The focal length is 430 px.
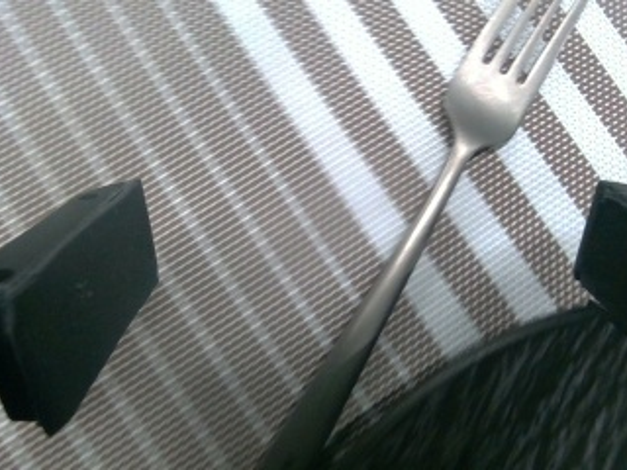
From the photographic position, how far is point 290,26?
0.123 metres

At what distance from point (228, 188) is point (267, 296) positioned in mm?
31

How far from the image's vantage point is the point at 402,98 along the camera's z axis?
0.121 m

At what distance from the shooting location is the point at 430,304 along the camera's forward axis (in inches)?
4.46

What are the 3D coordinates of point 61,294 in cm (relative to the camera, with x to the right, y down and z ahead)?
(-3.7, 0.9, 6.4)

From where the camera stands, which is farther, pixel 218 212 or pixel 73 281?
pixel 218 212

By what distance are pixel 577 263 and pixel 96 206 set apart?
9.3 centimetres

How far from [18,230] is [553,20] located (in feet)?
0.532

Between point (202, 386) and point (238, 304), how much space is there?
22mm

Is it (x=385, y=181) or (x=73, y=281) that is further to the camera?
(x=385, y=181)

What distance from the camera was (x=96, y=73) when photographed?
12.0 cm

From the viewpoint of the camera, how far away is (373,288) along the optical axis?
113mm

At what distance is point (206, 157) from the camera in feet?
0.385

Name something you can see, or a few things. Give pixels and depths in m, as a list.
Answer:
- silver fork (414, 235): 0.114 m
- brown-and-white striped placemat (169, 126): 0.118 m

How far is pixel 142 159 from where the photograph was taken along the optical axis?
117mm

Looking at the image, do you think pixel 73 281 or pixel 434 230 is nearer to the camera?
pixel 73 281

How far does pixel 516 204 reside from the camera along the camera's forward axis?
0.385 ft

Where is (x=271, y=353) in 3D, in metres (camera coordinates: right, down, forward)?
(-0.011, 0.031, 0.111)
